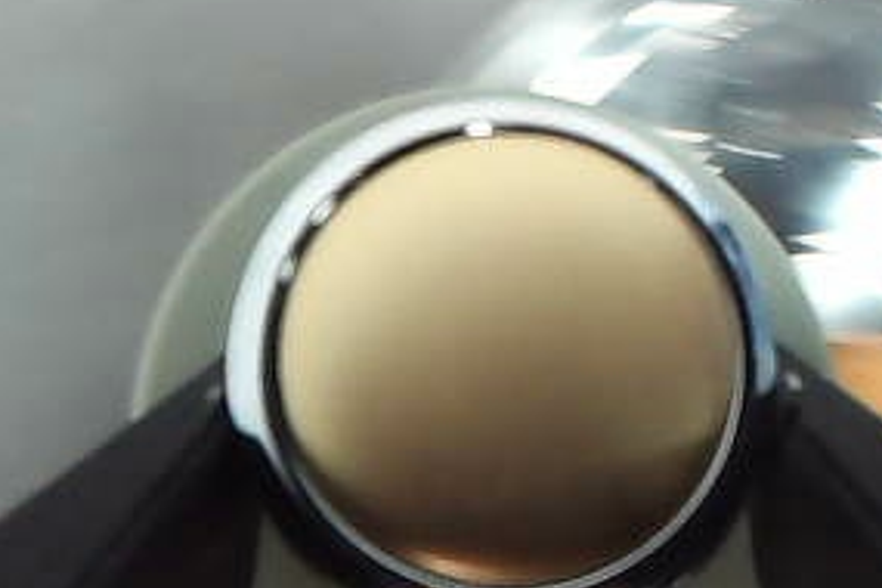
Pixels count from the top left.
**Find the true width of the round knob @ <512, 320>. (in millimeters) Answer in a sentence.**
To fit around the round knob @ <512, 320>, the fingers should spread 36 mm.

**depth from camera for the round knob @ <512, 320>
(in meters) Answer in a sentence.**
The distance between the lens and the round knob @ <512, 320> is 0.109 m.

